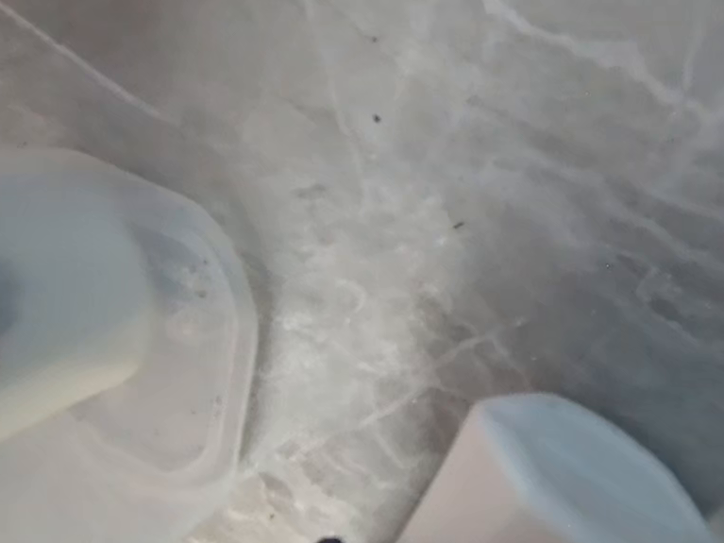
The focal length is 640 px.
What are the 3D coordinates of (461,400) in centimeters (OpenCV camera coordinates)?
(1.8, 2.1, 11.1)

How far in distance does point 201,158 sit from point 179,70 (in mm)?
15

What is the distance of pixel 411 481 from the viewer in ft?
0.398

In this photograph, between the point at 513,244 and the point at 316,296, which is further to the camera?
the point at 316,296

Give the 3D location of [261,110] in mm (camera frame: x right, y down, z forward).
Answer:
(-16, -27, 120)

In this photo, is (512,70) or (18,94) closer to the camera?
(512,70)

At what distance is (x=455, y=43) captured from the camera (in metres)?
0.097

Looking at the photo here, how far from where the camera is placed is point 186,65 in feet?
0.417

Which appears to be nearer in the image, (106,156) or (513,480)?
(513,480)

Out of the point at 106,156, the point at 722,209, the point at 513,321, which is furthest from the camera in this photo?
the point at 106,156

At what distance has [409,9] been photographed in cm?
10.0

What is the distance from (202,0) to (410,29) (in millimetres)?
42

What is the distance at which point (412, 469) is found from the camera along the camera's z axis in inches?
4.74

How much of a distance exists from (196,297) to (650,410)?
0.289ft

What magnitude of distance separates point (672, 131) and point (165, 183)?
9.6 centimetres

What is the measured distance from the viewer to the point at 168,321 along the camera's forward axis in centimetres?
14.2

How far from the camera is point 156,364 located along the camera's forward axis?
0.147 metres

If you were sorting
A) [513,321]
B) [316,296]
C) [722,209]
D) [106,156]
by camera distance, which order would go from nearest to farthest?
[722,209]
[513,321]
[316,296]
[106,156]

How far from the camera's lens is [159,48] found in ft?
0.426

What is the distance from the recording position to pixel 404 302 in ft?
0.371

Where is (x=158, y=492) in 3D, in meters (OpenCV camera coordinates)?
(-0.040, 0.043, 0.157)

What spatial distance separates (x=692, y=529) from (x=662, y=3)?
0.235ft
